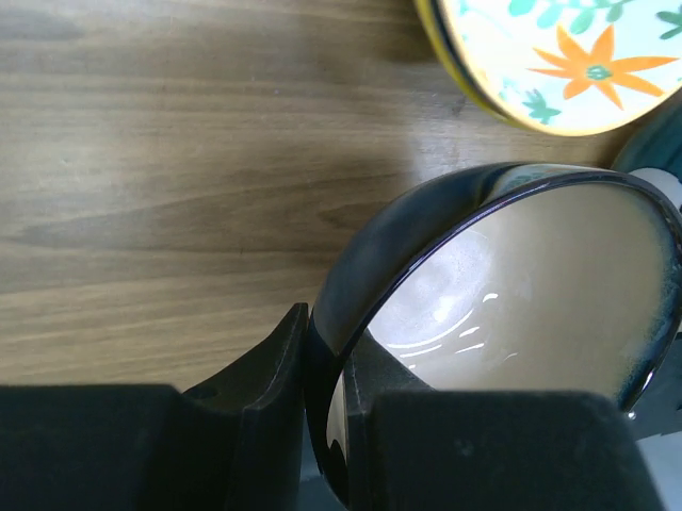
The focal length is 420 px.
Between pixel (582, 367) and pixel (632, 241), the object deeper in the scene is pixel (582, 367).
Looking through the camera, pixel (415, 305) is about 169 millimetres away.
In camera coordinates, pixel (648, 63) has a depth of 142 millimetres.
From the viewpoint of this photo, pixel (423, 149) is 193 millimetres away.
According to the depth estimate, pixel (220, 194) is 173 millimetres from the camera.
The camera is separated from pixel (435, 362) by 174 millimetres.
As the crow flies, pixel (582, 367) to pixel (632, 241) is 55 millimetres.
